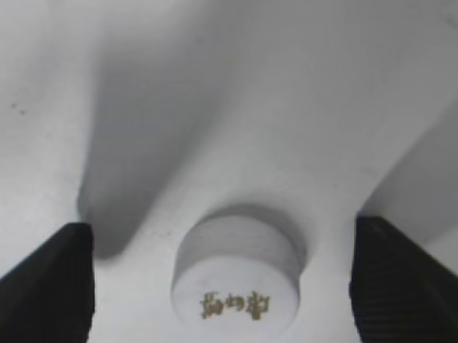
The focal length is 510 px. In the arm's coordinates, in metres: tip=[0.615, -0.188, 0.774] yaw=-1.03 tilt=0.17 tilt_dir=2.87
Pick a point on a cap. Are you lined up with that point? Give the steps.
Cap: pixel (237, 276)
Where the gripper would land: (226, 259)
Offset right in the picture ~ 0.004 m
Offset up in the picture ~ 0.005 m (as if seen from straight overhead; perspective puts the point's pixel below the landing spot)
Picture right, in the arm's axes = (cos(yaw), sin(yaw)) = (cos(-1.03), sin(-1.03)) = (0.515, -0.857)
Picture up, in the arm's axes = (-sin(yaw), cos(yaw)) = (0.857, 0.515)
Move = offset right * picture right + offset up * picture up = 0.004 * (0.515, -0.857) + 0.005 * (0.857, 0.515) = (0.006, -0.001) m
Goal = tip + move = (0.615, -0.188) + (0.006, -0.001) = (0.621, -0.189) m
Length of the move = sqrt(0.006**2 + (-0.001)**2) = 0.006 m
Lined up (within 0.02 m)? 0.006 < 0.02, so yes
